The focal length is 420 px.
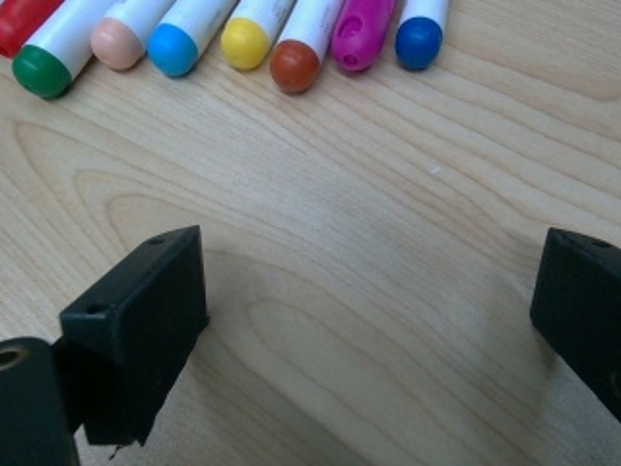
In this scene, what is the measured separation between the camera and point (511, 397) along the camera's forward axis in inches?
3.60

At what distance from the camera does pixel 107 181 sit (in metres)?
0.124

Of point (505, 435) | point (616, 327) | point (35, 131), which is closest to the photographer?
point (616, 327)

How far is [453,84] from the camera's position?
13.6 centimetres

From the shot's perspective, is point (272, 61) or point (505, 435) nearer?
point (505, 435)

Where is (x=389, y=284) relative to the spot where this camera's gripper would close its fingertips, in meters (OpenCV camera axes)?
(0.006, 0.006, -0.007)

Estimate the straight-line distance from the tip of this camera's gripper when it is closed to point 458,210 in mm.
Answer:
30

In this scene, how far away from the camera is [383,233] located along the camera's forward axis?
0.366ft

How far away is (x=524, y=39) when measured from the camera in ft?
0.477

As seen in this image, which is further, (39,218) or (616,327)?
(39,218)

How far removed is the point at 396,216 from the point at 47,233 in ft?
0.311

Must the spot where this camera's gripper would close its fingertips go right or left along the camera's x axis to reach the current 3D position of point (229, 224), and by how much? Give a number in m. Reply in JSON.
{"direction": "left", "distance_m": 0.035}

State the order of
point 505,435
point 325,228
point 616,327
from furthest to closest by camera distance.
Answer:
point 325,228
point 505,435
point 616,327

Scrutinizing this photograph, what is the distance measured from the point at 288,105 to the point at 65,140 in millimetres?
69

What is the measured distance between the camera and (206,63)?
14.5cm

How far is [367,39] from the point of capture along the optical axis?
12.7 centimetres

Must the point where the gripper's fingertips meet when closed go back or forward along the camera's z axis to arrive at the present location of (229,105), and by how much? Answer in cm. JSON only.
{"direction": "forward", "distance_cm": 2.3}

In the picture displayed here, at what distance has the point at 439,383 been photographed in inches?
3.69

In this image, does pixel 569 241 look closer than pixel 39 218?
Yes

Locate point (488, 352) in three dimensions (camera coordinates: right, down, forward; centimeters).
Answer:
(4.1, 2.8, 9.6)

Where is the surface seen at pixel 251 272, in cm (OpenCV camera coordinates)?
(-1.5, 1.0, 10.8)

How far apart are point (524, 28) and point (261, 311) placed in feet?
0.449

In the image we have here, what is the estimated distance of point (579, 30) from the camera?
5.79 inches

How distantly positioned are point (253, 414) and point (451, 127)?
0.098m

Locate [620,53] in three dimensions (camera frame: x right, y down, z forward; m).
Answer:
(0.107, -0.062, 0.141)

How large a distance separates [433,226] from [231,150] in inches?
2.47

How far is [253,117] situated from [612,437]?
12.3 cm
